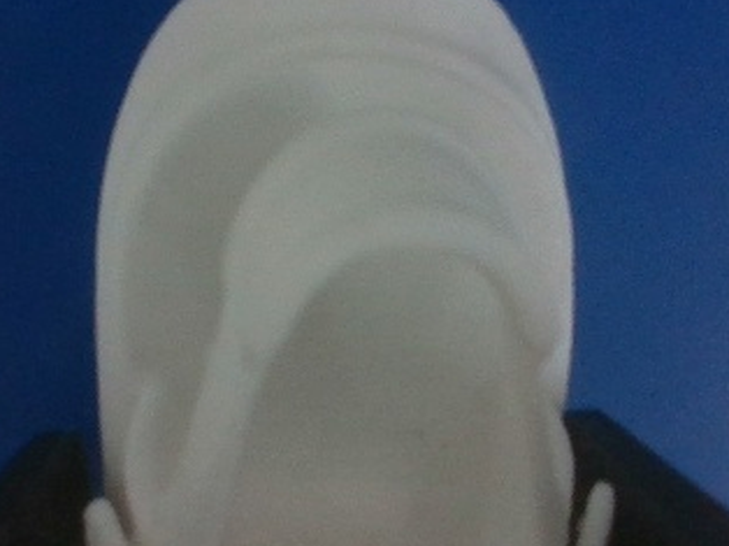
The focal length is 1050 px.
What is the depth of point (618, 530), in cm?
9.8
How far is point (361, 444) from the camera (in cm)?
12.5
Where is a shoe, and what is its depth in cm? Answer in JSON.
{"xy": [328, 519], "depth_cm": 12.7}
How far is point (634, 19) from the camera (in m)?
0.123
